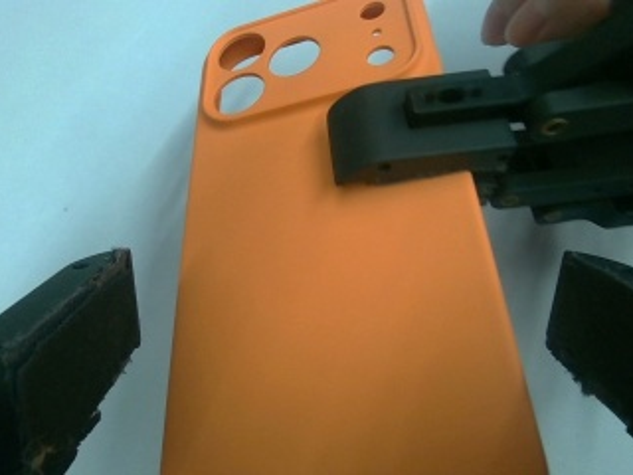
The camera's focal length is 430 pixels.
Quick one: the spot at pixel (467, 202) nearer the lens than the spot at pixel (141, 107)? yes
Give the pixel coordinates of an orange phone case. (331, 297)
